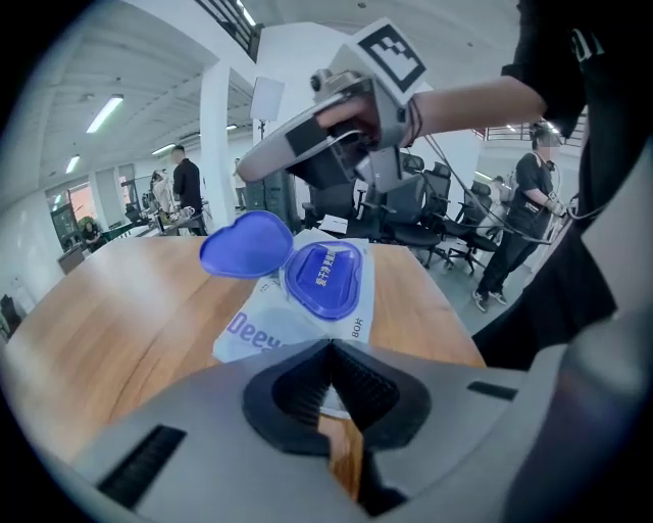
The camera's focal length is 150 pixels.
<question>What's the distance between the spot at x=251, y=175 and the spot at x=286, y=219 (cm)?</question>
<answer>192</answer>
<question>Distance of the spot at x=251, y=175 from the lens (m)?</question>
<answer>0.10</answer>
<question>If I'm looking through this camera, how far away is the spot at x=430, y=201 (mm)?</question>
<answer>1636</answer>
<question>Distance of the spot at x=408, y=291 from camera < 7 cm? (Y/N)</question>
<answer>N</answer>
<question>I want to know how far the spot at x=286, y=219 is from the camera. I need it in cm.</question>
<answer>189</answer>
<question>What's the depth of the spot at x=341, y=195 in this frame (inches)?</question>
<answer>62</answer>
